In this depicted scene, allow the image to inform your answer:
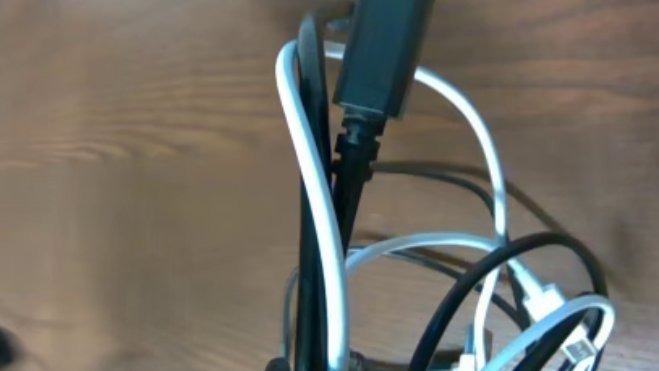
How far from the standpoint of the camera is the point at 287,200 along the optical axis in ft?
1.244

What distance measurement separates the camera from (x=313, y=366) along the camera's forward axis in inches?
3.47

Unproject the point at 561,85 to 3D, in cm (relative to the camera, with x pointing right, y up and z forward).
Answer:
(11.6, 5.0, 27.3)

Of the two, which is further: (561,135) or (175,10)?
(175,10)

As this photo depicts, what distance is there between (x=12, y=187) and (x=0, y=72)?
19.3 cm

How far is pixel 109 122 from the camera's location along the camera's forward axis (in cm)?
55.1

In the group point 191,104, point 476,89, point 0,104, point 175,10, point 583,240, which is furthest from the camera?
point 0,104

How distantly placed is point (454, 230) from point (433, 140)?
5.5cm

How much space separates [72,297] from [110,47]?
276 millimetres

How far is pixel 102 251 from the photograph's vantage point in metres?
0.529

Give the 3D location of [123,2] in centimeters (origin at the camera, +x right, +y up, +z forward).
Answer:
(-21.9, 19.4, 55.9)

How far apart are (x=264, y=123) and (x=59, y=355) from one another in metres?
0.382

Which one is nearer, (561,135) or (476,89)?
(561,135)

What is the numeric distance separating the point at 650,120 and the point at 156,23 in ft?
1.424

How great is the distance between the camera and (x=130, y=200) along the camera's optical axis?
50.7 centimetres

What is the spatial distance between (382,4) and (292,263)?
277mm

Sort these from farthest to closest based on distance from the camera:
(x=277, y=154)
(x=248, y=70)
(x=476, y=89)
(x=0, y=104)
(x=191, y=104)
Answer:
(x=0, y=104) > (x=191, y=104) > (x=248, y=70) > (x=277, y=154) > (x=476, y=89)

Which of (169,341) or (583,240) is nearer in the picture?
(583,240)

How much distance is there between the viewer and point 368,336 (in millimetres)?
323

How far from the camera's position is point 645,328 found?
9.29 inches

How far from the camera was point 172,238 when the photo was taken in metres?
0.458

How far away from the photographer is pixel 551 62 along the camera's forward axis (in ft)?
0.914

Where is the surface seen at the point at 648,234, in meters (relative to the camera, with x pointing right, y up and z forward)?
(0.143, -0.022, 0.241)
